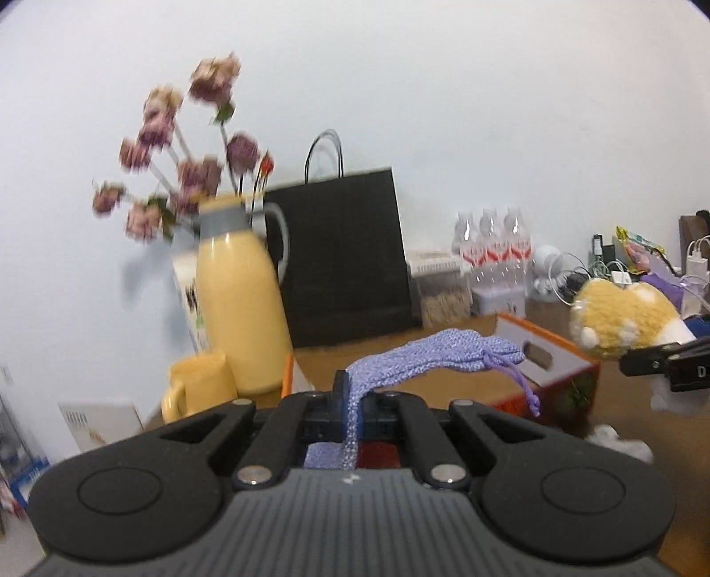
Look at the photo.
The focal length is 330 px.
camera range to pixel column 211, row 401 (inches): 16.8
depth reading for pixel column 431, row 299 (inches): 24.7
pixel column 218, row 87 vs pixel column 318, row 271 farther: pixel column 318, row 271
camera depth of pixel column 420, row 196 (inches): 27.9
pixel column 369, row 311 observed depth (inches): 25.2
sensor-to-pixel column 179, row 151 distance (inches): 26.1
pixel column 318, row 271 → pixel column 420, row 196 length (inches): 11.4
